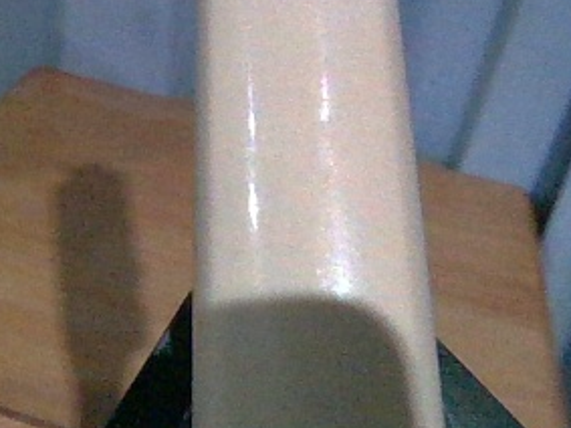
what depth is point (105, 219) at
[a] 901 mm [b] 569 mm
[b] 569 mm
what depth is point (400, 406) at
[a] 417 mm [b] 131 mm [c] 234 mm [d] 73 mm
[d] 73 mm
what depth is point (529, 350) at
[a] 561 mm [b] 925 mm [c] 2513 mm [d] 1525 mm
[a] 561 mm
what depth is point (527, 132) at
[a] 3130 mm [b] 316 mm [c] 1458 mm [d] 679 mm
[d] 679 mm
what depth is point (279, 338) at
[a] 34 mm [b] 16 mm [c] 73 mm [d] 7 mm
[c] 73 mm
what depth is point (549, 1) at
[a] 303 mm [b] 619 mm [c] 212 mm [d] 433 mm
[b] 619 mm
the depth at point (243, 160)?
[a] 21 mm [b] 79 mm [c] 41 mm [d] 151 mm
[b] 79 mm
Not the pixel distance, the real one: how far is point (105, 219) from point (243, 160)?
[a] 1640 mm [b] 506 mm [c] 2952 mm [d] 911 mm
[b] 506 mm
